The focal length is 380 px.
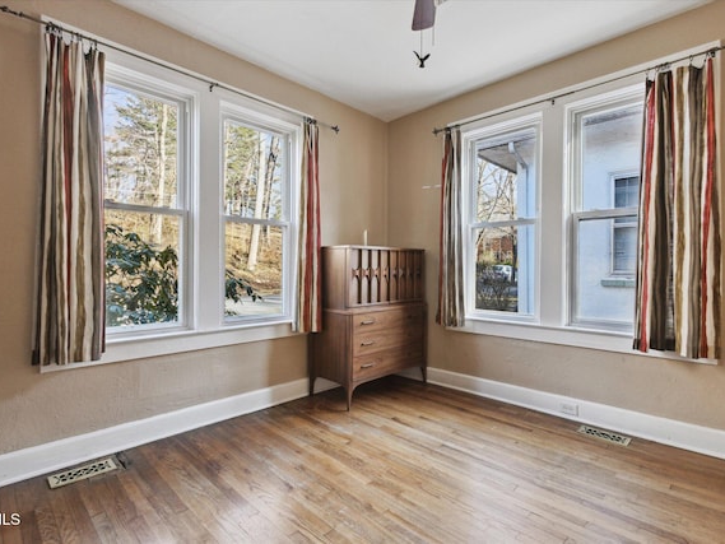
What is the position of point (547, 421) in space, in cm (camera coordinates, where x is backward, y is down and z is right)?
(-294, 115, 143)

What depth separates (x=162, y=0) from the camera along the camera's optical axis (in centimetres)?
241

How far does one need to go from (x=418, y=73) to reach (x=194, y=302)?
2.65 m

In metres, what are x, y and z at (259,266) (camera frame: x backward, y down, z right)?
(-3.31, -0.04, -0.90)

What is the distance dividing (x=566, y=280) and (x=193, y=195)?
2.99 meters

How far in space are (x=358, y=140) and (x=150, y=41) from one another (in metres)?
2.02

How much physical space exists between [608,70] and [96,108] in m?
3.51

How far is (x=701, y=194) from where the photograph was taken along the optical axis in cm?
238

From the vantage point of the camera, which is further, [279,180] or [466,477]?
[279,180]

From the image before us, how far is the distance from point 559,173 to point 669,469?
2130mm

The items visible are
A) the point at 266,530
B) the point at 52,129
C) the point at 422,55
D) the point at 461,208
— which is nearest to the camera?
the point at 266,530

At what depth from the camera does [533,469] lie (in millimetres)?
2227

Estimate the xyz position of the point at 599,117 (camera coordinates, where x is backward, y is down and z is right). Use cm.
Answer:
(-298, -121, 186)

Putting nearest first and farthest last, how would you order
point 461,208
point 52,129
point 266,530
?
point 266,530
point 52,129
point 461,208

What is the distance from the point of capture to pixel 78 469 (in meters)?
2.20

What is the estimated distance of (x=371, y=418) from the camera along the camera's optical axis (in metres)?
2.98

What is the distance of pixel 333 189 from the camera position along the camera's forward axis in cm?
377

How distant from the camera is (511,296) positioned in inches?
136

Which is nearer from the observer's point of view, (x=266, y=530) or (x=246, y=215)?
(x=266, y=530)

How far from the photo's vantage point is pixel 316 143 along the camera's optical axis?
11.4 feet

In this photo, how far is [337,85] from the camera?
139 inches

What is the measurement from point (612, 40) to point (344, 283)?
107 inches

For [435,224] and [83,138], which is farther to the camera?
[435,224]
